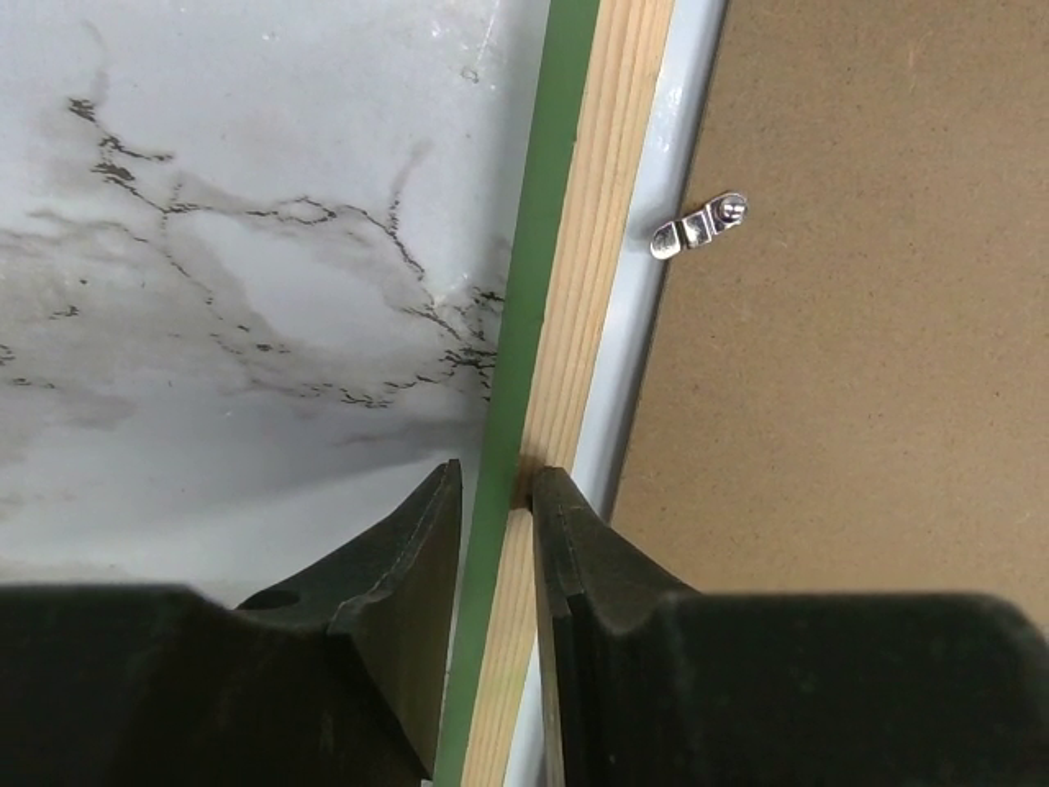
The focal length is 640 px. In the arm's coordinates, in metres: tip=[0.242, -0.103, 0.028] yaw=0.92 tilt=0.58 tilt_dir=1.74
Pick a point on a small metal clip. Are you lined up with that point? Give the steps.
Small metal clip: pixel (694, 230)
Where the gripper would land: (484, 459)
Gap right in the image ≈ 0.059 m
Gap up in the image ≈ 0.050 m
Image right, in the arm's axes = (cos(yaw), sin(yaw)) = (cos(0.92), sin(0.92)) = (0.606, 0.796)
Image up, in the arm's axes = (-sin(yaw), cos(yaw)) = (-0.796, 0.606)
Move = gap right × image right + gap up × image up = 0.059 × (0.606, 0.796) + 0.050 × (-0.796, 0.606) = (-0.004, 0.077) m
Target = tip + move = (0.242, -0.103) + (-0.004, 0.077) = (0.238, -0.026) m
Distance to move = √((-0.004)² + 0.077²) = 0.077 m
Lined up (within 0.02 m)? 0.077 ≥ 0.02, so no
